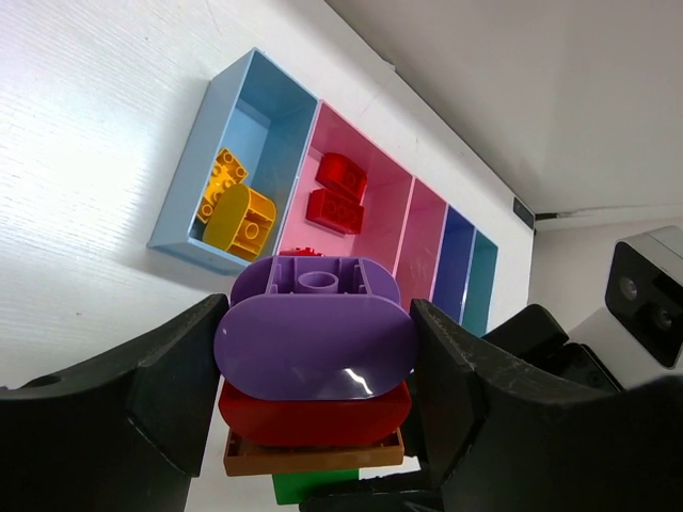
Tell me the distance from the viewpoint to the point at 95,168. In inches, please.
Maybe 12.3 inches.
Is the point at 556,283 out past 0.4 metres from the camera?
yes
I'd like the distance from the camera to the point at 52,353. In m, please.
Depth: 0.288 metres.
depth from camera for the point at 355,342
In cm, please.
Its depth is about 11.8 centimetres.
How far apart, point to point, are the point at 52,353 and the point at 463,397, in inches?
It comes to 11.9 inches.
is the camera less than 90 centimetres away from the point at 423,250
yes
